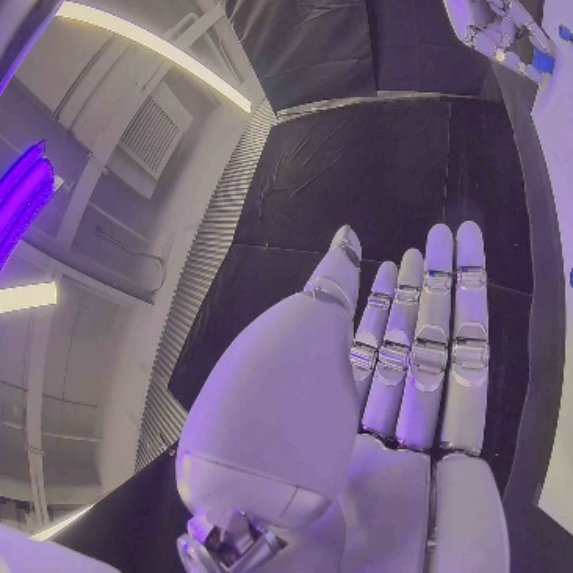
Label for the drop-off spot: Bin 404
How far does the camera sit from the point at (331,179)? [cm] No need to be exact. approx. 91 cm
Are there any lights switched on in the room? Yes, there are bright strip lights on.
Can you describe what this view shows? A pale robotic hand with jointed fingers reaches out in front of black panels or sheeting. To the left is an indoor ceiling with bright strip lights and a vent, and part of another mechanical hand shows at the top right. Purple light tints much of the scene.
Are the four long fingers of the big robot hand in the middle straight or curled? They are held out straight.
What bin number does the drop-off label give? The label gives bin number 404.
